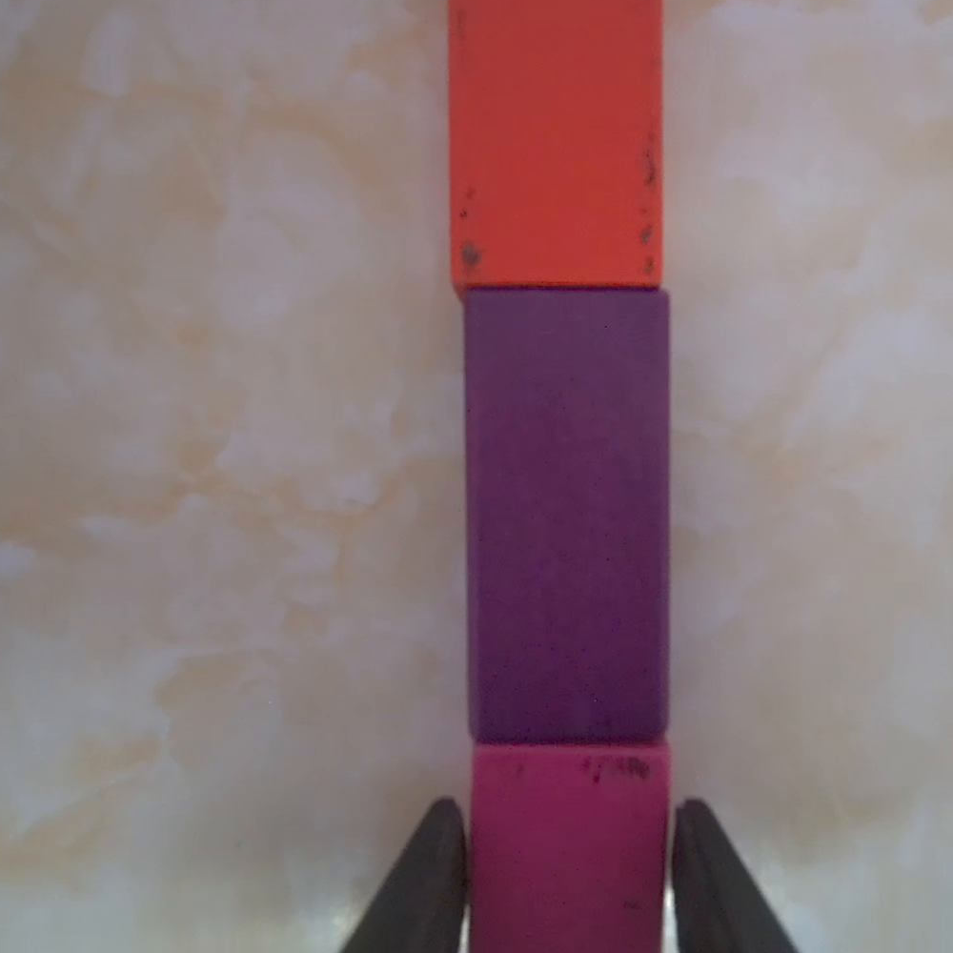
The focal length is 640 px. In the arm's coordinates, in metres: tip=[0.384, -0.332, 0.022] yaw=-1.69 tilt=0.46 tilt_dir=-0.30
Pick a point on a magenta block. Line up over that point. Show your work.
Magenta block: at (565, 902)
Going straight down, the gripper lands at: (569, 831)
Error right in the picture ~ -0.001 m
Error up in the picture ~ -0.006 m
Picture right, in the arm's axes = (cos(yaw), sin(yaw)) = (cos(-1.69), sin(-1.69)) = (-0.119, -0.993)
Picture up, in the arm's axes = (-sin(yaw), cos(yaw)) = (0.993, -0.119)
Move = error right * picture right + error up * picture up = -0.001 * (-0.119, -0.993) + (-0.006) * (0.993, -0.119) = (-0.006, 0.002) m
Target = tip + move = (0.384, -0.332) + (-0.006, 0.002) = (0.378, -0.330) m
Length of the move = sqrt((-0.006)**2 + 0.002**2) = 0.006 m
Lined up already (within 0.02 m)? 0.006 < 0.02, so yes
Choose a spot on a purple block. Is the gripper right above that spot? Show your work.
Purple block: at (565, 516)
Going straight down, the gripper lands at: (569, 831)
Error right in the picture ~ 0.000 m
Error up in the picture ~ 0.044 m
Picture right, in the arm's axes = (cos(yaw), sin(yaw)) = (cos(-1.69), sin(-1.69)) = (-0.119, -0.993)
Picture up, in the arm's axes = (-sin(yaw), cos(yaw)) = (0.993, -0.119)
Move = error right * picture right + error up * picture up = 0.000 * (-0.119, -0.993) + 0.044 * (0.993, -0.119) = (0.044, -0.005) m
Target = tip + move = (0.384, -0.332) + (0.044, -0.005) = (0.428, -0.337) m
Length of the move = sqrt(0.044**2 + (-0.005)**2) = 0.044 m
Lined up (within 0.02 m)? 0.044 >= 0.02, so no
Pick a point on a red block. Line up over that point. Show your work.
Red block: at (555, 90)
Going straight down, the gripper lands at: (569, 831)
Error right in the picture ~ -0.002 m
Error up in the picture ~ 0.098 m
Picture right, in the arm's axes = (cos(yaw), sin(yaw)) = (cos(-1.69), sin(-1.69)) = (-0.119, -0.993)
Picture up, in the arm's axes = (-sin(yaw), cos(yaw)) = (0.993, -0.119)
Move = error right * picture right + error up * picture up = -0.002 * (-0.119, -0.993) + 0.098 * (0.993, -0.119) = (0.098, -0.010) m
Target = tip + move = (0.384, -0.332) + (0.098, -0.010) = (0.482, -0.342) m
Length of the move = sqrt(0.098**2 + (-0.010)**2) = 0.099 m
Lined up already (within 0.02 m)? 0.099 >= 0.02, so no
